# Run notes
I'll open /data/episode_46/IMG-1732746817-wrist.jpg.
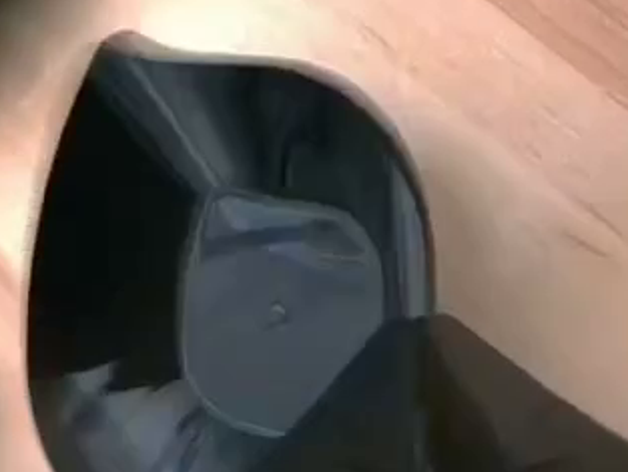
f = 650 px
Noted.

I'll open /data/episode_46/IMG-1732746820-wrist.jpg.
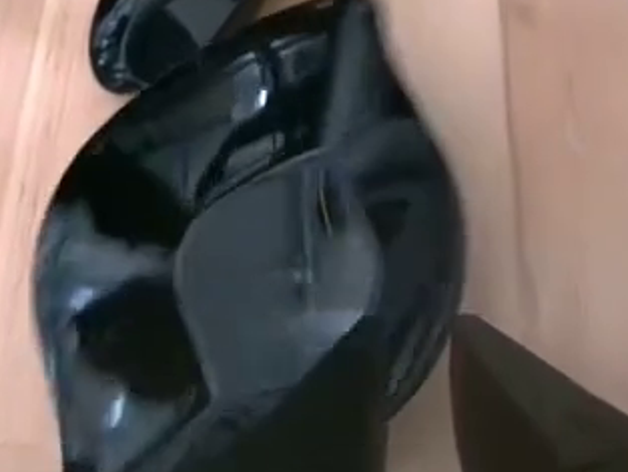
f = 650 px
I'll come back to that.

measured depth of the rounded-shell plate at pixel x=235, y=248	11.6 cm
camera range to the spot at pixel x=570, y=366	11.3 cm
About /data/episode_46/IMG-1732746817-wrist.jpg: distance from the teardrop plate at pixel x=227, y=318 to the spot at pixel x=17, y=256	6.2 cm
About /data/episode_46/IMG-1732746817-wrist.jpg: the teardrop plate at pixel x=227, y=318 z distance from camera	13.5 cm
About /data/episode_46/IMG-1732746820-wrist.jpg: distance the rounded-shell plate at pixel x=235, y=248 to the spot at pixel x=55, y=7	13.0 cm
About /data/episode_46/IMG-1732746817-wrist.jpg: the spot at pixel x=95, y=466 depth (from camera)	13.2 cm
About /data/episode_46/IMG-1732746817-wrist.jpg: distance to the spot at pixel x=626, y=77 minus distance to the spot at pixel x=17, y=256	-4.5 cm
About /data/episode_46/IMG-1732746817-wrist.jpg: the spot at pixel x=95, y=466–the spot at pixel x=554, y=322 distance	9.3 cm
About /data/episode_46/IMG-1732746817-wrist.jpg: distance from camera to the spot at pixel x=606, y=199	11.7 cm
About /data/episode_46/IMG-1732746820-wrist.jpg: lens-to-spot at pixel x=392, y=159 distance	10.9 cm
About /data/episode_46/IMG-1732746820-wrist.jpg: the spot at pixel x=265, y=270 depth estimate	11.3 cm
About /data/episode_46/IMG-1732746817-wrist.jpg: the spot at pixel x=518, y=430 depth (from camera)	6.6 cm
